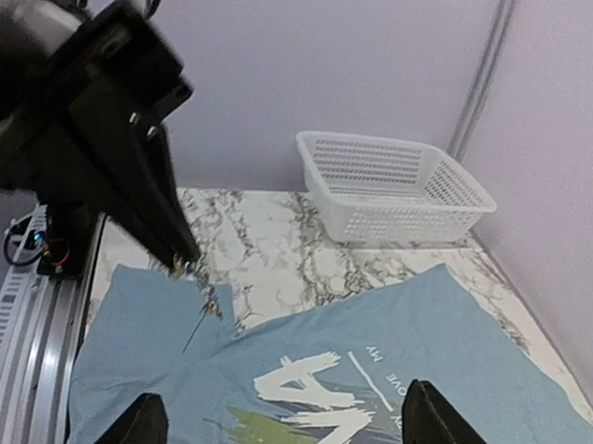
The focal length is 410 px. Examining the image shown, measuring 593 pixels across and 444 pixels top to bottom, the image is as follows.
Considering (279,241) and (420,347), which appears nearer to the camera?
(420,347)

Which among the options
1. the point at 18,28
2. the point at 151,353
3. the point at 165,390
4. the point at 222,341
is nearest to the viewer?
the point at 18,28

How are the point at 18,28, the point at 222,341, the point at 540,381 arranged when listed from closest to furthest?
the point at 18,28
the point at 222,341
the point at 540,381

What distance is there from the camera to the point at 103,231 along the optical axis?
600 mm

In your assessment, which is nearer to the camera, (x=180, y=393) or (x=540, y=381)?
(x=180, y=393)

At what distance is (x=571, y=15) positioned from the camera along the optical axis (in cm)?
56.6

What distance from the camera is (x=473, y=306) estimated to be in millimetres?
635

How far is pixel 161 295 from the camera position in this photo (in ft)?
1.73

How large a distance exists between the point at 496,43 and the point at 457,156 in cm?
27.6

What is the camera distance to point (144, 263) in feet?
1.87

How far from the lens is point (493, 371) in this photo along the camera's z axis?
1.732ft

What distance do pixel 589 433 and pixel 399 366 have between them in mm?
329

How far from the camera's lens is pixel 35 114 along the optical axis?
13.8cm

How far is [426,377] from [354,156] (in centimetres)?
48.9

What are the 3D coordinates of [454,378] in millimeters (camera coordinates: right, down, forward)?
(215, 213, 509)

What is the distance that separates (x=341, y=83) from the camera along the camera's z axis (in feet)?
2.52

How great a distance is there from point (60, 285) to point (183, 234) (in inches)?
17.41

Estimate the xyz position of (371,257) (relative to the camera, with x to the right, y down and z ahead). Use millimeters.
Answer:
(127, 60, 692)

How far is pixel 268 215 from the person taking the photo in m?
0.73

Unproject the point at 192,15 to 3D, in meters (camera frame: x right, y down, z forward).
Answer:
(-0.172, -0.348, 0.621)

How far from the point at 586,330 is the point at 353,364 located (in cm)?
40.8

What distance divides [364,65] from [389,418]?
24.24 inches
